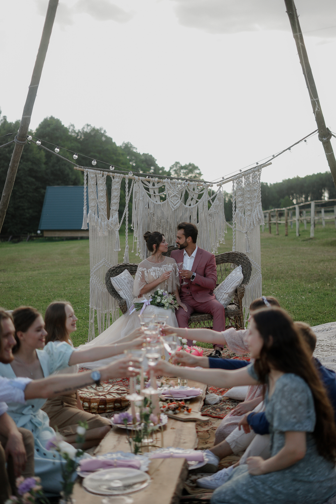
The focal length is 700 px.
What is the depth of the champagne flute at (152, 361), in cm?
302.9
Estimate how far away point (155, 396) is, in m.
3.503
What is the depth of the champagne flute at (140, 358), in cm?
292.9
